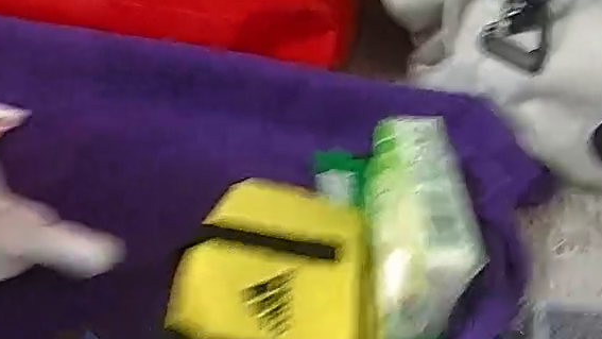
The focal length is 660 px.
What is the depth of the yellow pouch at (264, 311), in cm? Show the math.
Physical span ≈ 7.9 cm
Edge pixels: (171, 295), (379, 332)
Apparent span = sqrt((379 - 171)^2 + (332 - 295)^2) = 211 px
Distance = focal length * physical span / apparent span = 660 * 7.9 / 211 = 24.7 cm
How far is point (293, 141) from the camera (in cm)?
32.8
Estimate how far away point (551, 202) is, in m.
0.319
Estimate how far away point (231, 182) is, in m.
0.311
